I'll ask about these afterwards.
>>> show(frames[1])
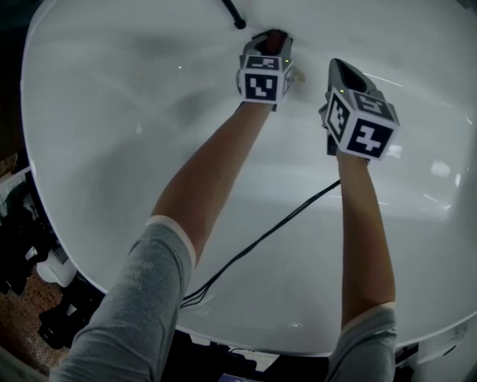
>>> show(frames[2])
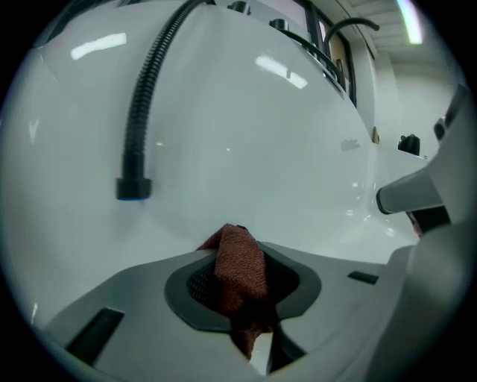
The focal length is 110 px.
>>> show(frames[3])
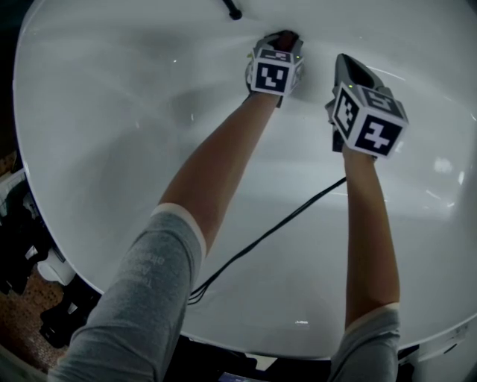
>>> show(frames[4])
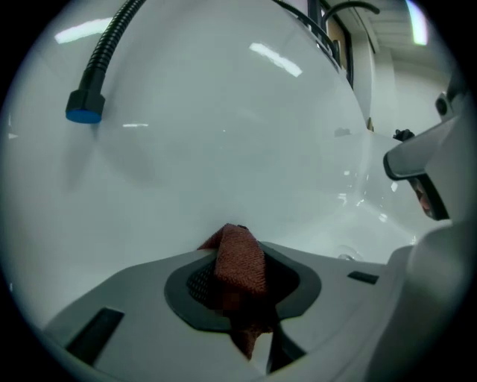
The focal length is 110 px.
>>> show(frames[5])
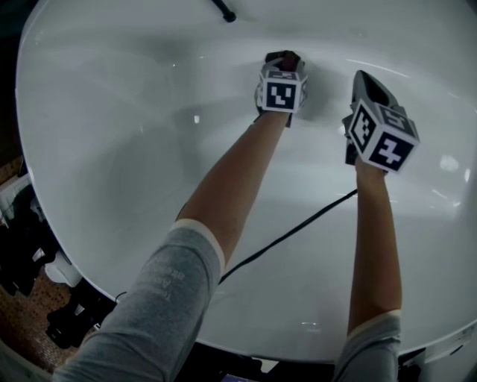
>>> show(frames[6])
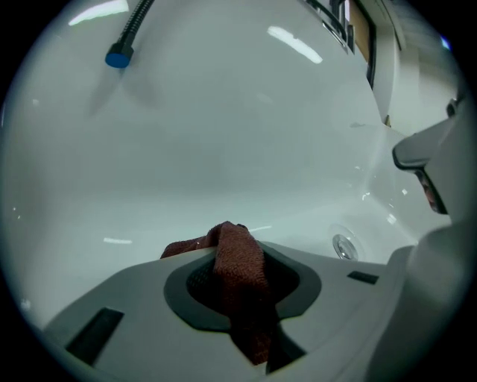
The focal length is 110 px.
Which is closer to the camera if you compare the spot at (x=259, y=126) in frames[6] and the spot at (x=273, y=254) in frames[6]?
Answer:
spot at (x=273, y=254) in frames[6]
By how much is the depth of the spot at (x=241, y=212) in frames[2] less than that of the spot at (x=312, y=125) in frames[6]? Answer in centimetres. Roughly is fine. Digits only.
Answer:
4
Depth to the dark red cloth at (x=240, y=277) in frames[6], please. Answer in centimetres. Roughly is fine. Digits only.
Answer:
7
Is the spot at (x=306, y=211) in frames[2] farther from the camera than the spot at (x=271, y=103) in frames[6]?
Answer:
yes
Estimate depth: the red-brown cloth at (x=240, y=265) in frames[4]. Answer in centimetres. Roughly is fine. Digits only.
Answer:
7
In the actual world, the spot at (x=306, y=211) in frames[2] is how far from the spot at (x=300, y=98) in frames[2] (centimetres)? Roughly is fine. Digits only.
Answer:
17
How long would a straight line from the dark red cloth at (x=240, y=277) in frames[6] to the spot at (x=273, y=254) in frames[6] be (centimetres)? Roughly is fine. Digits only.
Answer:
3
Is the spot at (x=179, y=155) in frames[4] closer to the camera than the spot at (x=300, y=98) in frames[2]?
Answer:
yes
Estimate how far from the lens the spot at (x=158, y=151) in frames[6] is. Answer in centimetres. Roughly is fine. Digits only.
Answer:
14
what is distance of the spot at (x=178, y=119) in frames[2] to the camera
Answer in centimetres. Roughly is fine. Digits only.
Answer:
9
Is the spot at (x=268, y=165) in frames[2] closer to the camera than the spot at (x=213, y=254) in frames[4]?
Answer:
no
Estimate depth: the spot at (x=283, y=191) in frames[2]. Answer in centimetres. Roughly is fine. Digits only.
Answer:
13
